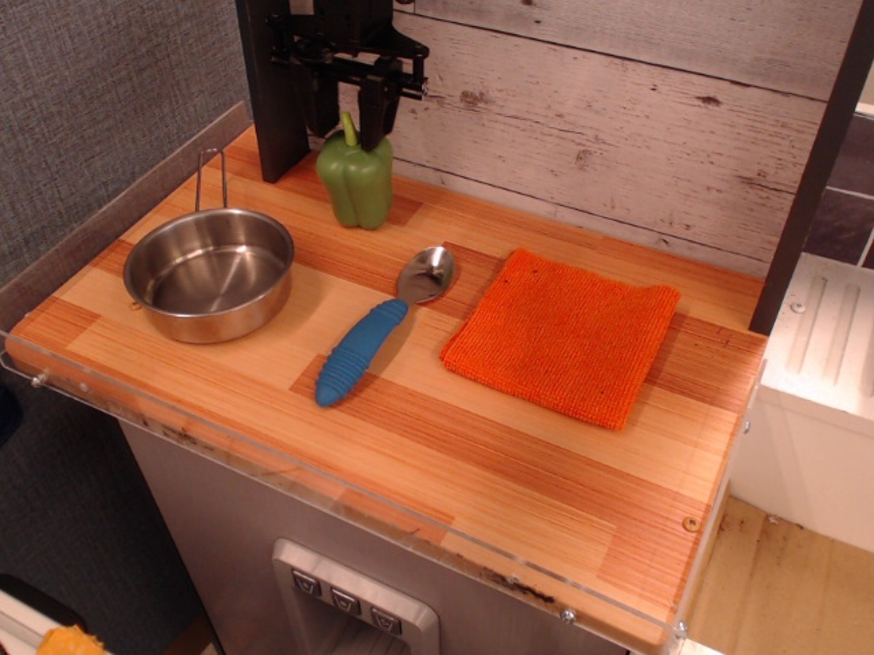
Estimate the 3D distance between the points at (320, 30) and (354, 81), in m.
0.036
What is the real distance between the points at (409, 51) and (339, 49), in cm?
4.0
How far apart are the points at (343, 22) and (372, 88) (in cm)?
3.9
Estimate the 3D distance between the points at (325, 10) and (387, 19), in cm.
4.6
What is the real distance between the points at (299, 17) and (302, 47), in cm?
1.9
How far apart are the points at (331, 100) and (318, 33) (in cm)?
5.6
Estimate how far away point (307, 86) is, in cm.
50.0
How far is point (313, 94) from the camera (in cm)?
50.3
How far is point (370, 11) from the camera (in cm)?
47.1
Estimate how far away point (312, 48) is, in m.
0.492
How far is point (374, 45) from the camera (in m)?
0.474
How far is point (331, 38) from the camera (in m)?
0.474
